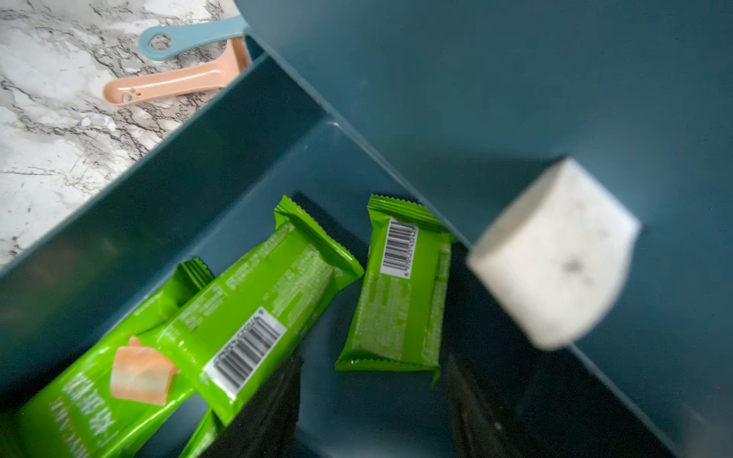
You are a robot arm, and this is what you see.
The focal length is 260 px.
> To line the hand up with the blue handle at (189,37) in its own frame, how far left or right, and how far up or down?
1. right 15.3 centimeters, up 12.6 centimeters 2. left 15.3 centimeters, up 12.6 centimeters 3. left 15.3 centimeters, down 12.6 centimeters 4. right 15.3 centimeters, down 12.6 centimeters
2
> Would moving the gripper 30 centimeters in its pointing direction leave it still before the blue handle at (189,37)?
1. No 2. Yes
1
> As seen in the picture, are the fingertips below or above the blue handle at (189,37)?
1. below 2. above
1
